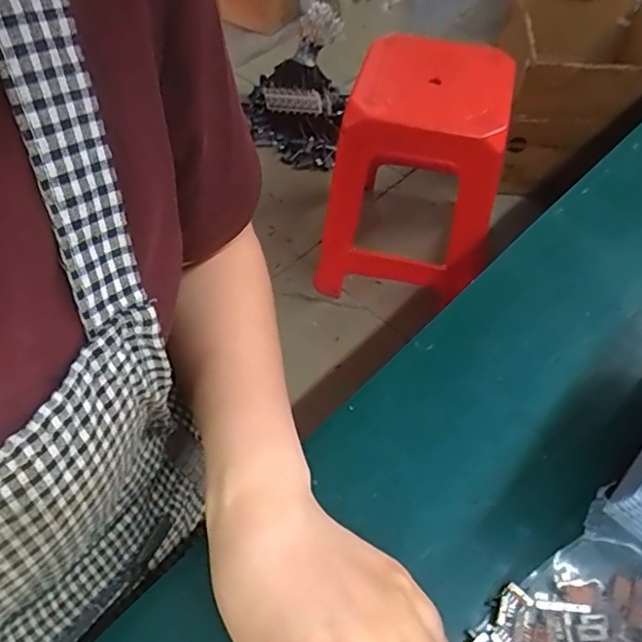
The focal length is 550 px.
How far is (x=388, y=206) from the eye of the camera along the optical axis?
4.517ft

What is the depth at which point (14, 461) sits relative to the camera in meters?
0.169

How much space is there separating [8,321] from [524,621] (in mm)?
251

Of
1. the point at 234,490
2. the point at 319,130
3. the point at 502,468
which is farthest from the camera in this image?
the point at 319,130

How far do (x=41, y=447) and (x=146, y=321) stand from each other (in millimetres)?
54

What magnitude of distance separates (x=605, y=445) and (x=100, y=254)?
11.16 inches

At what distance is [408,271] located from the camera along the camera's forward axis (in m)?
1.066

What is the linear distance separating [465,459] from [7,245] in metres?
0.246

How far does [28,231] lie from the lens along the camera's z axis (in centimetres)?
16.9

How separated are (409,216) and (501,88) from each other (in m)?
0.458

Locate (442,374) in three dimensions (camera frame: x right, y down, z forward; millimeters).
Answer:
(73, 33, 335)

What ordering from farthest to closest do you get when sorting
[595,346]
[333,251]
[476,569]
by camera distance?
[333,251]
[595,346]
[476,569]

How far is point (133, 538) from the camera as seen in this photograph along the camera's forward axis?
0.318 meters

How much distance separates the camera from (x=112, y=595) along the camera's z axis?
308 millimetres

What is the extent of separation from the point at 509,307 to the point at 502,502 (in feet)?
0.424

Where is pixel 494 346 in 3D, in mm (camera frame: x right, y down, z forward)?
(109, 16, 347)

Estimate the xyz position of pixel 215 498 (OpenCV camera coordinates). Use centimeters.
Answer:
(-4.7, 8.0, 24.9)

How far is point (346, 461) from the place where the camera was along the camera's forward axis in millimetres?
303

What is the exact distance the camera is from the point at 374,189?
1.387m

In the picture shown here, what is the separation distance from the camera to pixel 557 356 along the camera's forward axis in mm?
342

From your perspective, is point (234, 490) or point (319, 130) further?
point (319, 130)

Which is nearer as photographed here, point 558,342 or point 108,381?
point 108,381

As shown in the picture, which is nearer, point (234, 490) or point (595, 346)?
point (234, 490)
